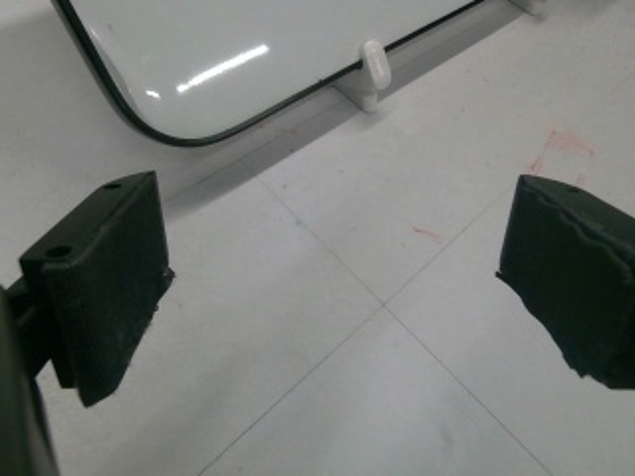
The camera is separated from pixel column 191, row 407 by 140 millimetres.
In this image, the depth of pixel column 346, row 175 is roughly 202 millimetres.
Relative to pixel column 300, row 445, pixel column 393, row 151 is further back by 74 millimetres.
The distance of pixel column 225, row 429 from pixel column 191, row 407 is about 13 millimetres.
